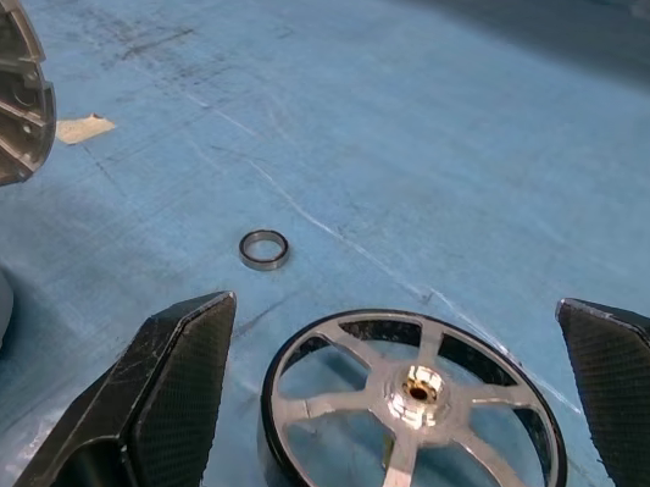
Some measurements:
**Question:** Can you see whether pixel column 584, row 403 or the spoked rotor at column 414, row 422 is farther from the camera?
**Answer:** The spoked rotor at column 414, row 422.

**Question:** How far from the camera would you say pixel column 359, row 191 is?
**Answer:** Looks like 23.1 cm.

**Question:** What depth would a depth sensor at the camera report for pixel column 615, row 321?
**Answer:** Approximately 8.1 cm.

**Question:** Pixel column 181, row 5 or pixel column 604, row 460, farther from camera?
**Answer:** Pixel column 181, row 5, it's more distant.

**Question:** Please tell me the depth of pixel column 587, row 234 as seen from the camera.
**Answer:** 22.0 cm or so.

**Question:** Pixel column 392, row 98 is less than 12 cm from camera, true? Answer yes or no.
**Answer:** No

